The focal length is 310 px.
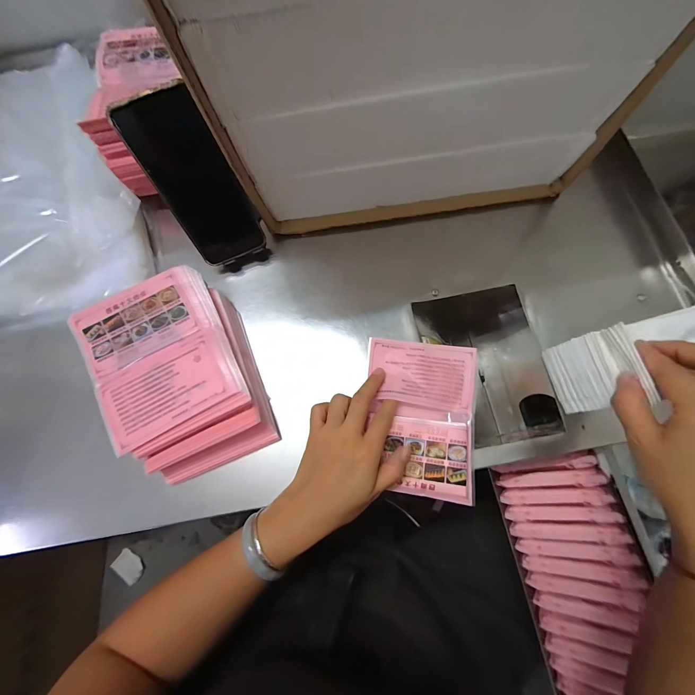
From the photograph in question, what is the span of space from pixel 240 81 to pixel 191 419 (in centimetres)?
30.0

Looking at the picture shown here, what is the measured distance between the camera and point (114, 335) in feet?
1.085

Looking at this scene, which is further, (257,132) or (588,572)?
(588,572)

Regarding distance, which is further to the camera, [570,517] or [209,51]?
[570,517]

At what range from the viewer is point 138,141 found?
29.9cm

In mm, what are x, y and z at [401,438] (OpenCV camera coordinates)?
(56, 93, 314)

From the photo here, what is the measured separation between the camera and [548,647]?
35.2 cm

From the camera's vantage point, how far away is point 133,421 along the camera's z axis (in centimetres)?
30.2

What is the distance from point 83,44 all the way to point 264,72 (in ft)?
1.621

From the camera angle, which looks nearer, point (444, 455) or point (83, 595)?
point (444, 455)

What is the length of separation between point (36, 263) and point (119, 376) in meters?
0.183

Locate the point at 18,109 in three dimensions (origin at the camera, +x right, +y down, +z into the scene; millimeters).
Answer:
(-452, -327, 420)

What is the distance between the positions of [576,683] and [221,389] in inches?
19.73

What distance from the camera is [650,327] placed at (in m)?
0.266

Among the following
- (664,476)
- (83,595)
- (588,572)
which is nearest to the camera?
(664,476)

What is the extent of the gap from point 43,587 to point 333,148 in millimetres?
1320

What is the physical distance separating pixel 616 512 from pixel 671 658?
0.421 feet

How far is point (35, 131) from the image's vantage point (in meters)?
0.410

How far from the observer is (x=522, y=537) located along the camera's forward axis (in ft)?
1.245

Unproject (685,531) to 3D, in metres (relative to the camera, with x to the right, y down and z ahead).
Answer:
(0.224, 0.122, 0.203)

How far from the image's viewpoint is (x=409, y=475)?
0.305m

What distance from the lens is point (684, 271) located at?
0.344 m

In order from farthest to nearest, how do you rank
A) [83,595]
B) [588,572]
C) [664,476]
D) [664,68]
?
1. [83,595]
2. [588,572]
3. [664,68]
4. [664,476]
